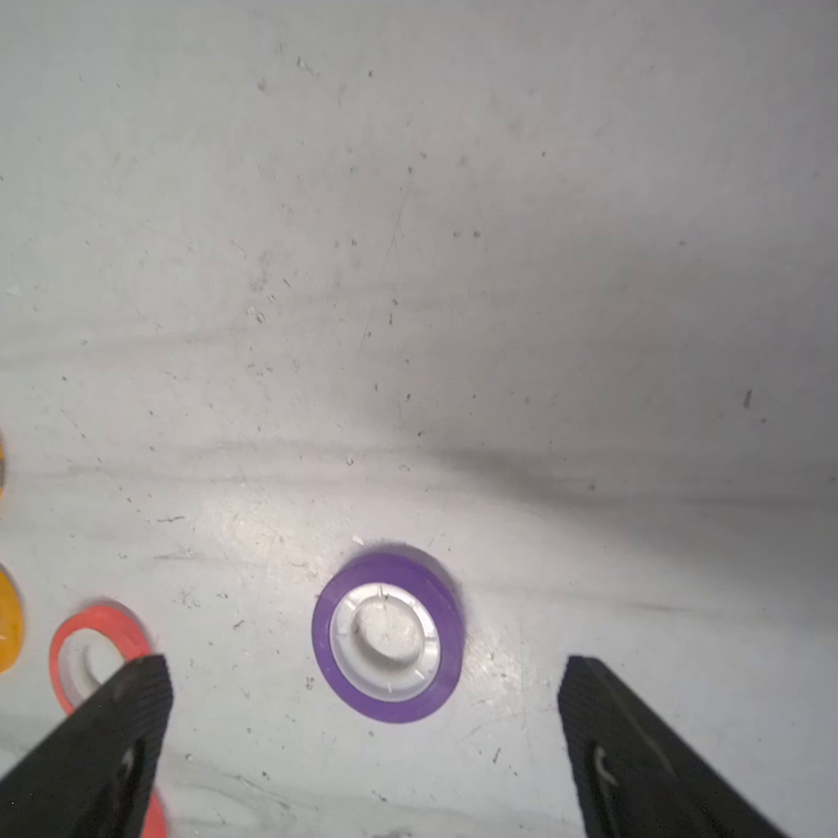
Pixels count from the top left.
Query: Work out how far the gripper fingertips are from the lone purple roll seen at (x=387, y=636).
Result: It measures 8.4 centimetres.
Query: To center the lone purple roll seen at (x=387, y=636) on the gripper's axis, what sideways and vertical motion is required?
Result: Shift 0.7 centimetres right and 5.9 centimetres down.
